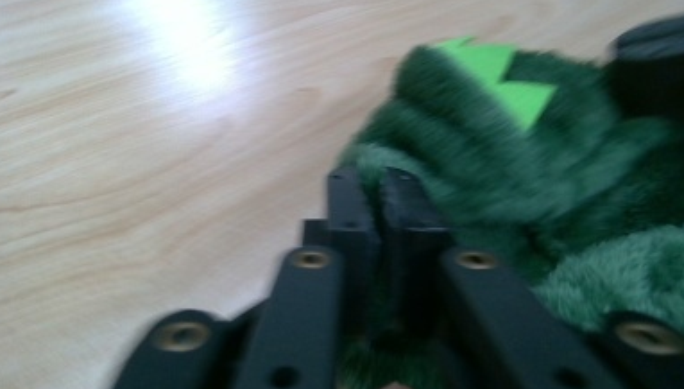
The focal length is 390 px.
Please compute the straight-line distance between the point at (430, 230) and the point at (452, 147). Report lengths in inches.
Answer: 1.3 inches
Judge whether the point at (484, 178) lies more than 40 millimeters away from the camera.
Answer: yes
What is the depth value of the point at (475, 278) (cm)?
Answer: 6.5 centimeters
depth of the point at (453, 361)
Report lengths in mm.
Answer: 67 millimeters
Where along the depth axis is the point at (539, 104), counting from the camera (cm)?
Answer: 10.5 centimeters
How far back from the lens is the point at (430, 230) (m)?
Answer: 0.074 meters
